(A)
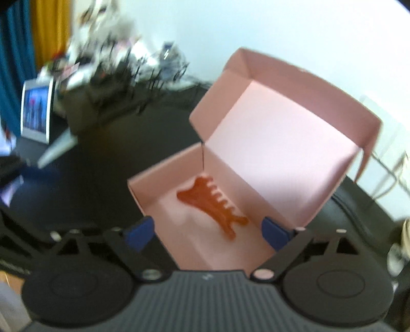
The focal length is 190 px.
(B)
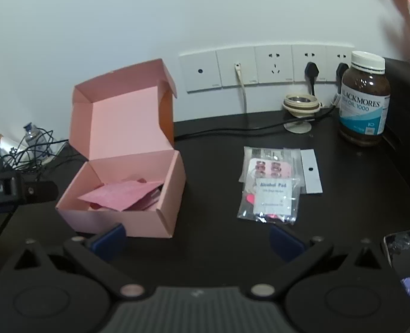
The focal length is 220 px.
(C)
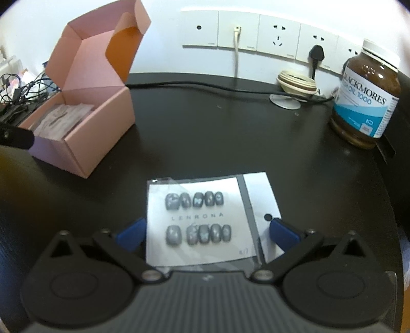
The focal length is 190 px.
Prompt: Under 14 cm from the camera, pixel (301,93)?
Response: No

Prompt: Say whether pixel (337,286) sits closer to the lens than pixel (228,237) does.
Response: Yes

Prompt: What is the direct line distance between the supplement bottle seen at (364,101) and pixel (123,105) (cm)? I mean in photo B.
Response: 41.0

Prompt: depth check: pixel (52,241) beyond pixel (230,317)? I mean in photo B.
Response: Yes

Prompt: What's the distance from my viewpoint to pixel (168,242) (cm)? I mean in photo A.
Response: 23.2

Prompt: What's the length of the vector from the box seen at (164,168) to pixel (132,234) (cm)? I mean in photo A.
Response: 15.3

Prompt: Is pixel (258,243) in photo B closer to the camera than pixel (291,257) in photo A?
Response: No

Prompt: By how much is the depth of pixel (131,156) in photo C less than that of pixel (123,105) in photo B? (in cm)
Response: 14.5

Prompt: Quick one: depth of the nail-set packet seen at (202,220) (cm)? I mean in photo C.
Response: 15.5

